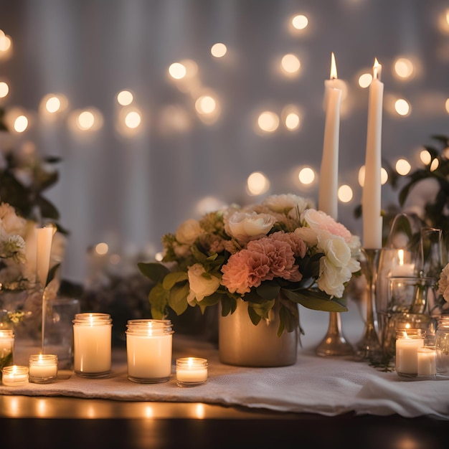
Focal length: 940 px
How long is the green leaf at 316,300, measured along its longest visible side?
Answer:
About 0.08 m, I think.
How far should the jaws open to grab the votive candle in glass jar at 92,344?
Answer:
My estimate is 0.05 m.
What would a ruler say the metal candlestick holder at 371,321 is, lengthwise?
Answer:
About 0.15 m.
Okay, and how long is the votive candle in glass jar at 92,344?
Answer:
Approximately 0.08 m.
